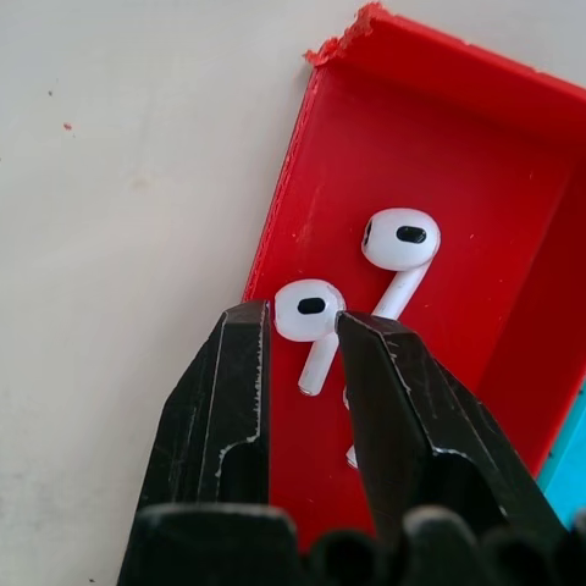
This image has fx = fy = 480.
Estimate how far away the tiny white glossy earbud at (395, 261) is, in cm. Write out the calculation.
Actual span ≈ 1.7 cm
Edge pixels: (362, 245), (422, 275)
Apparent span = √((422 - 362)² + (275 - 245)²) = 67 px
Depth = focal length × actual span / apparent span = 480 × 1.7 / 67 = 12.2 cm
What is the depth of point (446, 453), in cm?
6.1
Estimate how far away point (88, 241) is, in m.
0.121
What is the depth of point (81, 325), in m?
0.125
